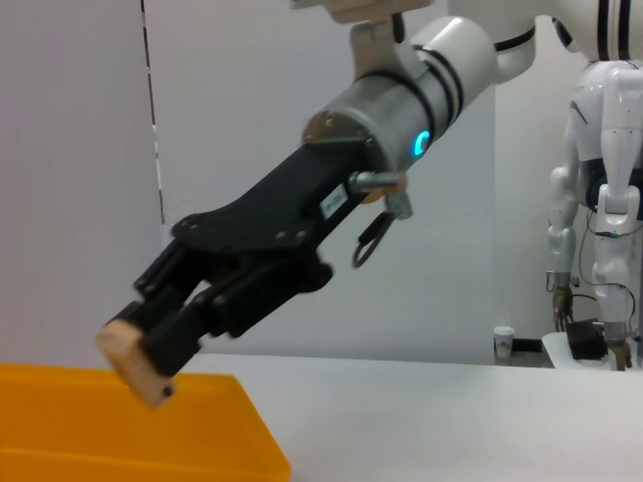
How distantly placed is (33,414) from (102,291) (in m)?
0.304

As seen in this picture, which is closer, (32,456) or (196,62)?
(32,456)

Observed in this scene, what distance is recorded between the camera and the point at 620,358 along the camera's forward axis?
1753mm

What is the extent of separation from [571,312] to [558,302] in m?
0.061

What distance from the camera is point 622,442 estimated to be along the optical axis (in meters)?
0.518

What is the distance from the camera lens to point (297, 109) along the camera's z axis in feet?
2.325

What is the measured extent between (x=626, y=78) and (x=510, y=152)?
0.695m

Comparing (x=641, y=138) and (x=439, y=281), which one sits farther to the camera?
(x=641, y=138)

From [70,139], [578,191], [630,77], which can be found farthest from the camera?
[578,191]

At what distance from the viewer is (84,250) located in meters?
0.703

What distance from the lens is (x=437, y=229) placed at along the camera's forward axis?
2.289 ft

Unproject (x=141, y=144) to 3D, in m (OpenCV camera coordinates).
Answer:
(-0.204, -0.118, 0.723)

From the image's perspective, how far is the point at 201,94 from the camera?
732 mm

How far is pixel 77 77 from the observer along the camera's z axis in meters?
0.682

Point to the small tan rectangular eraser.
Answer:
(129,349)

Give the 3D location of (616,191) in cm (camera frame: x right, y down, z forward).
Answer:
(84.6, -14.8, 173.3)

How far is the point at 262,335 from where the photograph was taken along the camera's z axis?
0.771 meters

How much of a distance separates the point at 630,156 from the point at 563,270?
0.691 metres
